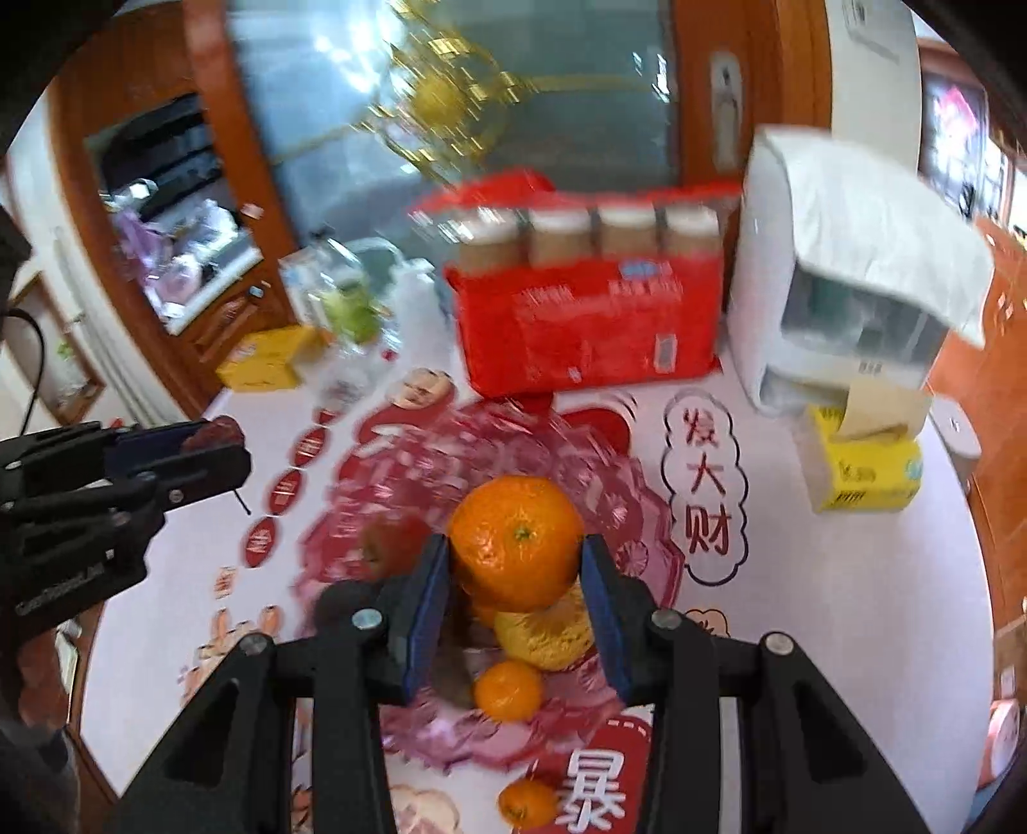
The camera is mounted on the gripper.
> Determine whether the large orange at column 515, row 534 is narrower than 6cm.
(1) No (2) Yes
(2)
> How far back from the lens is the pink scalloped plate?
(1) 33.1cm (2) 15.4cm
(1)
